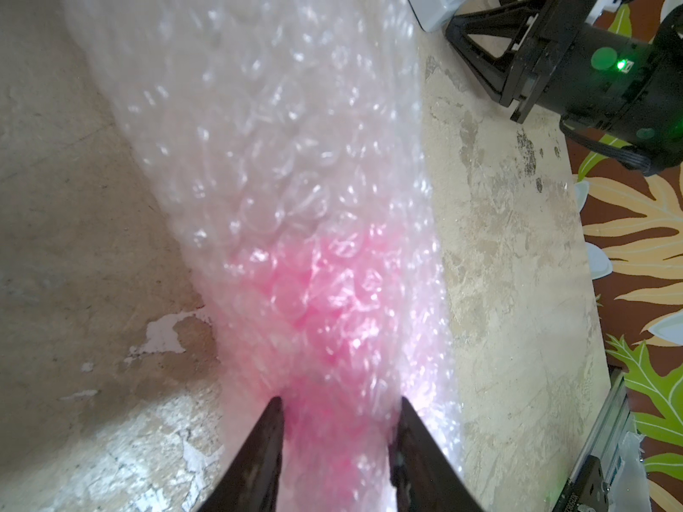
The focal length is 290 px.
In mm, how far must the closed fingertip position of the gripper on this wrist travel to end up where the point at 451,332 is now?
176

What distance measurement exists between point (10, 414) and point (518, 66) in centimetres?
33.5

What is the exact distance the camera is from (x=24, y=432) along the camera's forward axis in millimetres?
100

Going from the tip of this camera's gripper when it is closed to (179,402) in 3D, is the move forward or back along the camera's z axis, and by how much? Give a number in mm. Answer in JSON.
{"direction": "forward", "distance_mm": 31}

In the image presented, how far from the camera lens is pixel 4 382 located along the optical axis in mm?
98

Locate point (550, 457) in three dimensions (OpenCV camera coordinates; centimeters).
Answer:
(24.1, 21.7, 33.5)

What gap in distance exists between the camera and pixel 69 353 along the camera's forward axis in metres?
0.108

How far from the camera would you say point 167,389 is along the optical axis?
0.410 feet

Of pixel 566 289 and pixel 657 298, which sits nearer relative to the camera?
pixel 566 289

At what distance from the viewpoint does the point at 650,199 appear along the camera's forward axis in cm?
44.9

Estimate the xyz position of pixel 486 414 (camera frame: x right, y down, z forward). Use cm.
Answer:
(13.3, 13.6, 26.6)

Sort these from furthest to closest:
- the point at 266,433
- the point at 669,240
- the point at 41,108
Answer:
the point at 669,240
the point at 41,108
the point at 266,433

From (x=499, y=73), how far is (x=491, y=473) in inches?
13.10

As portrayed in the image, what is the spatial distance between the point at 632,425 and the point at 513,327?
1.470ft

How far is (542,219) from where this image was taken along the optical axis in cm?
37.9

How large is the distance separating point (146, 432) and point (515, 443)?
32.8cm

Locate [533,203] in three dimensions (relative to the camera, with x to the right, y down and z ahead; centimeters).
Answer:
(24.3, -6.2, 36.5)

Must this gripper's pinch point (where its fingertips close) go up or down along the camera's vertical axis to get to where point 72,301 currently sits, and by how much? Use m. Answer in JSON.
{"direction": "up", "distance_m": 0.033}

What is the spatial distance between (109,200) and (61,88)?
1.73 inches

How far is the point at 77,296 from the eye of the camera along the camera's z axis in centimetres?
11.1

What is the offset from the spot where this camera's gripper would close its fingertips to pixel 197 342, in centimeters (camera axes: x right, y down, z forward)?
(-6.6, -1.2, 3.7)

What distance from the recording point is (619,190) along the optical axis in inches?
18.71

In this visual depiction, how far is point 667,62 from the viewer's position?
7.93 inches

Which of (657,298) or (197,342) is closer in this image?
(197,342)

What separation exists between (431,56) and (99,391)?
0.322 meters

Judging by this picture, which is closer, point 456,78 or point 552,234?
point 456,78

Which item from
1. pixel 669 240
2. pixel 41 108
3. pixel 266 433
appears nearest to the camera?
pixel 266 433
